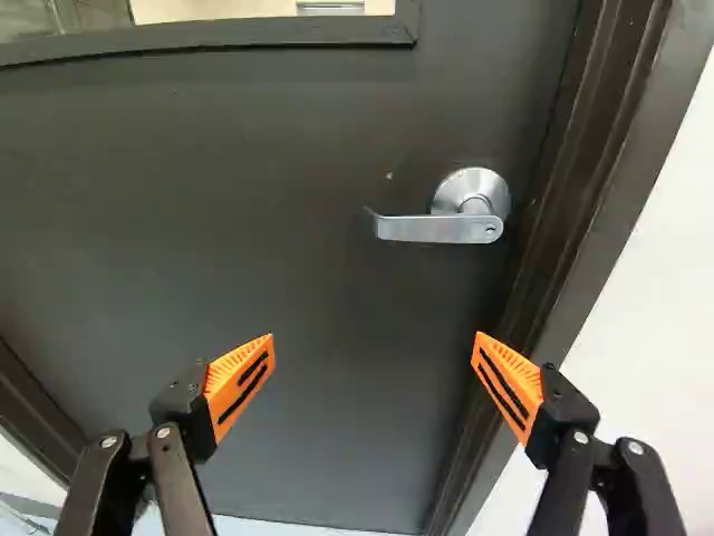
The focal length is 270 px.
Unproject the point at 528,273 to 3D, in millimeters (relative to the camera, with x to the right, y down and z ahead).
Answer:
(175, -8, 286)

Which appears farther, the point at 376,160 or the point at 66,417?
the point at 66,417

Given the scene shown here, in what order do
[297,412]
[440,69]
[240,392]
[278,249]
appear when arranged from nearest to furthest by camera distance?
[240,392] < [440,69] < [278,249] < [297,412]

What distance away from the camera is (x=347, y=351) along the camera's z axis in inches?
15.74

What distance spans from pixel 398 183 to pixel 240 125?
0.556 feet

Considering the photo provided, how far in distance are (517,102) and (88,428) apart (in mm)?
982

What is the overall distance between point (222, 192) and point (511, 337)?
0.377 m

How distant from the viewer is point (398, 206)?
291 millimetres

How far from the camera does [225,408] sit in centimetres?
13.1

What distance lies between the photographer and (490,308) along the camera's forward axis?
0.349 metres

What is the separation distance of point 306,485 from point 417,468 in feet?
0.914

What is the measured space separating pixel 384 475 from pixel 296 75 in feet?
2.323

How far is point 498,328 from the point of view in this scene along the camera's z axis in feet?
1.125

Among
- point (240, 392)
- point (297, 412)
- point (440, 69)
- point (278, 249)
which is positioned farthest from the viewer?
point (297, 412)

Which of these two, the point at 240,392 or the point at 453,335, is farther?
the point at 453,335

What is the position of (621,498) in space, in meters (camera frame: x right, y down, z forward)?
(0.097, 0.083, 0.095)

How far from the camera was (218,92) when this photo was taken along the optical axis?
0.251 meters

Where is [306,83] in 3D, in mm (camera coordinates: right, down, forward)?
(-56, -182, 243)

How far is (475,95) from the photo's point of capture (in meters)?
0.240

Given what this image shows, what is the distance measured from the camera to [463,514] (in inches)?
20.14

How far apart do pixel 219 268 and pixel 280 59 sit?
24.1 cm

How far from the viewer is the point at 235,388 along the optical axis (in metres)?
0.140

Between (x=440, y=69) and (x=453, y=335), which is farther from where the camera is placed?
(x=453, y=335)
